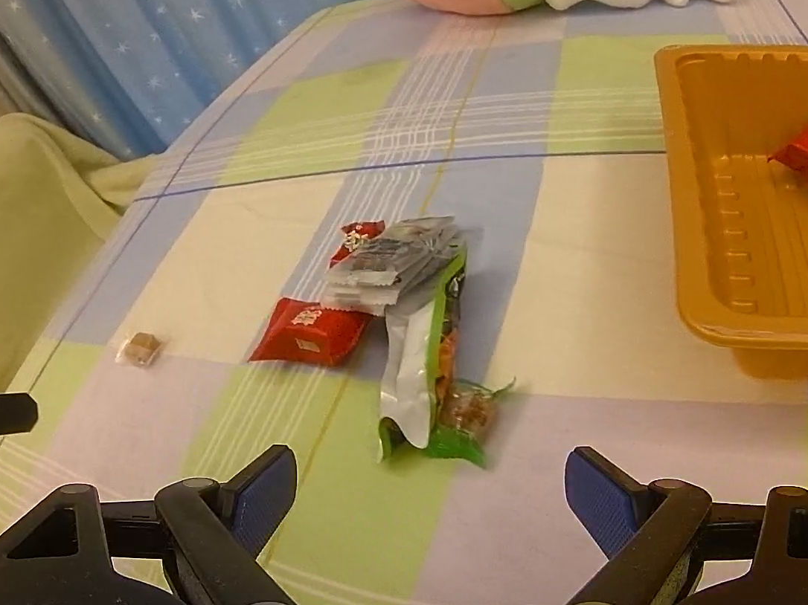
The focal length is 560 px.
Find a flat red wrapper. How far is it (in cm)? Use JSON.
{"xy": [313, 333], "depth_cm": 27.4}
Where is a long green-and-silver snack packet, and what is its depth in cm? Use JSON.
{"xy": [432, 366], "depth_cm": 23.7}
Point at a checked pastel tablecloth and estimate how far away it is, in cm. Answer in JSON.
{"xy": [581, 121], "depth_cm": 35.9}
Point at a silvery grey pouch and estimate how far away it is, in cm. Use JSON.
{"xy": [395, 262], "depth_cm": 26.9}
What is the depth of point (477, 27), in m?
0.52
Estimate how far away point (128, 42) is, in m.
0.97
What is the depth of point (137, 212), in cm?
50.3
